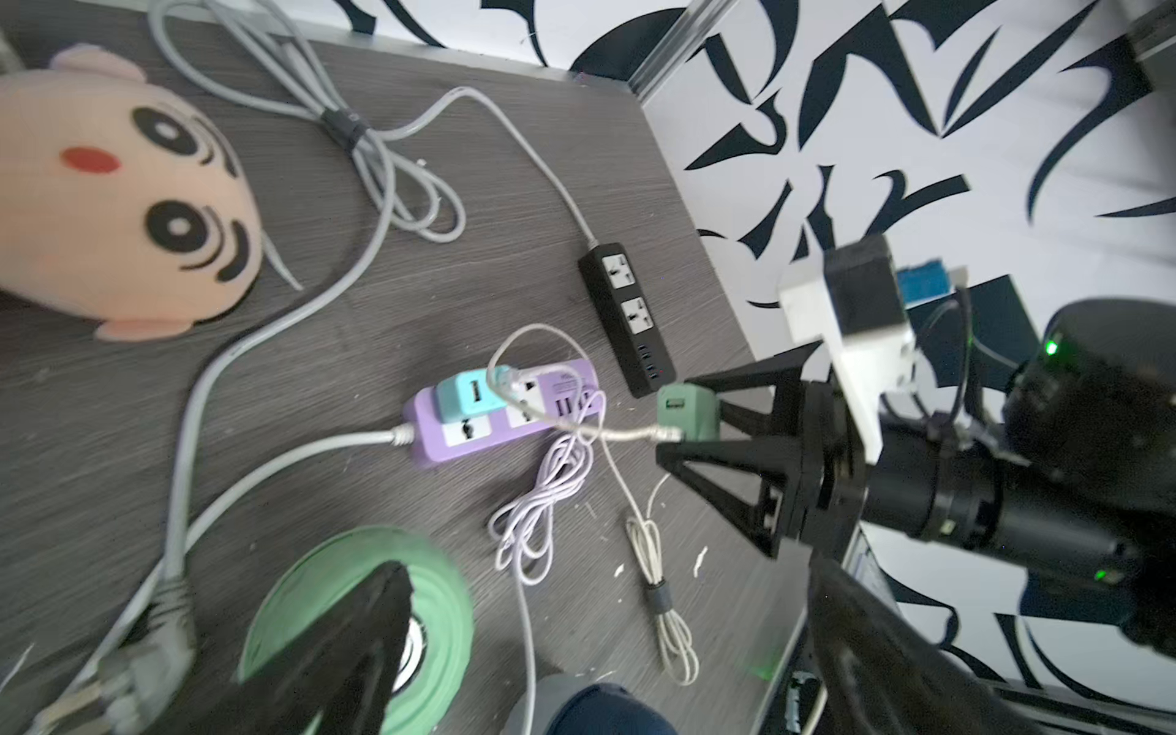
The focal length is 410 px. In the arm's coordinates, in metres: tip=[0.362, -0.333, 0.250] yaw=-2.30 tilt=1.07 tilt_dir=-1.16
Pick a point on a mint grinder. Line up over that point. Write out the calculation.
Mint grinder: pixel (446, 615)
Where the gripper would land: (433, 577)
Gap right in the picture: about 0.008 m
Gap up in the picture: about -0.015 m
Picture right, in the arm's axes = (cos(yaw), sin(yaw)) = (cos(-2.30), sin(-2.30)) = (-0.666, -0.746)
Picture up, in the arm's axes = (-sin(yaw), cos(yaw)) = (0.746, -0.666)
Move = gap right * picture right + gap up * picture up = 0.008 * (-0.666, -0.746) + (-0.015) * (0.746, -0.666) = (-0.017, 0.004) m
Target = tip + move = (0.362, -0.333) + (-0.017, 0.004) = (0.345, -0.329) m
Distance to move = sqrt((-0.017)^2 + 0.004^2) = 0.017 m
Lined up before the move (within 0.02 m)? 0.017 < 0.02, so yes
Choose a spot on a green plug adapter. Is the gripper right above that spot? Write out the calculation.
Green plug adapter: pixel (688, 410)
Where the gripper would land: (433, 577)
Gap right in the picture: about 0.112 m
Gap up in the picture: about 0.080 m
Picture right, in the arm's axes = (cos(yaw), sin(yaw)) = (cos(-2.30), sin(-2.30)) = (-0.666, -0.746)
Picture up, in the arm's axes = (-sin(yaw), cos(yaw)) = (0.746, -0.666)
Move = gap right * picture right + gap up * picture up = 0.112 * (-0.666, -0.746) + 0.080 * (0.746, -0.666) = (-0.015, -0.137) m
Target = tip + move = (0.362, -0.333) + (-0.015, -0.137) = (0.347, -0.470) m
Distance to move = sqrt((-0.015)^2 + (-0.137)^2) = 0.138 m
Lined up (within 0.02 m)? 0.138 >= 0.02, so no
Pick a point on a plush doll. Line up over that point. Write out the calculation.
Plush doll: pixel (122, 191)
Where the gripper would land: (433, 577)
Gap right in the picture: about -0.147 m
Gap up in the picture: about 0.136 m
Picture right, in the arm's axes = (cos(yaw), sin(yaw)) = (cos(-2.30), sin(-2.30)) = (-0.666, -0.746)
Picture up, in the arm's axes = (-sin(yaw), cos(yaw)) = (0.746, -0.666)
Move = gap right * picture right + gap up * picture up = -0.147 * (-0.666, -0.746) + 0.136 * (0.746, -0.666) = (0.199, 0.019) m
Target = tip + move = (0.362, -0.333) + (0.199, 0.019) = (0.561, -0.314) m
Distance to move = sqrt(0.199^2 + 0.019^2) = 0.200 m
Lined up before the move (within 0.02 m)? 0.200 >= 0.02, so no
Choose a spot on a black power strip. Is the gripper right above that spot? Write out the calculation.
Black power strip: pixel (630, 318)
Where the gripper would land: (433, 577)
Gap right in the picture: about 0.193 m
Gap up in the picture: about 0.227 m
Picture right, in the arm's axes = (cos(yaw), sin(yaw)) = (cos(-2.30), sin(-2.30)) = (-0.666, -0.746)
Picture up, in the arm's axes = (-sin(yaw), cos(yaw)) = (0.746, -0.666)
Move = gap right * picture right + gap up * picture up = 0.193 * (-0.666, -0.746) + 0.227 * (0.746, -0.666) = (0.041, -0.295) m
Target = tip + move = (0.362, -0.333) + (0.041, -0.295) = (0.403, -0.628) m
Distance to move = sqrt(0.041^2 + (-0.295)^2) = 0.298 m
Lined up (within 0.02 m)? 0.298 >= 0.02, so no
